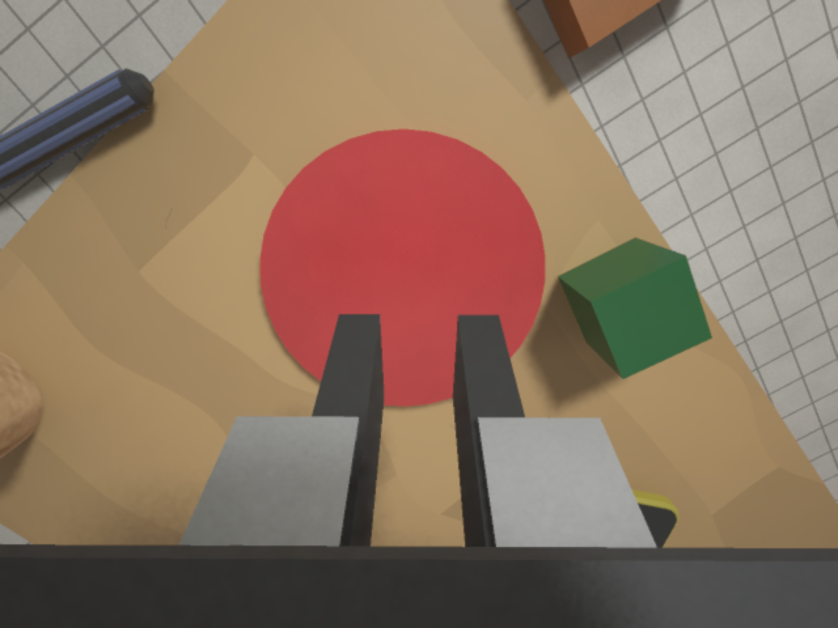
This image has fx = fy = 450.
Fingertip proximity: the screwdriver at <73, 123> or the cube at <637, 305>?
the cube
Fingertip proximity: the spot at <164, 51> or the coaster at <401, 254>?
the coaster at <401, 254>
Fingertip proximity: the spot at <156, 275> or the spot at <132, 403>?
the spot at <156, 275>
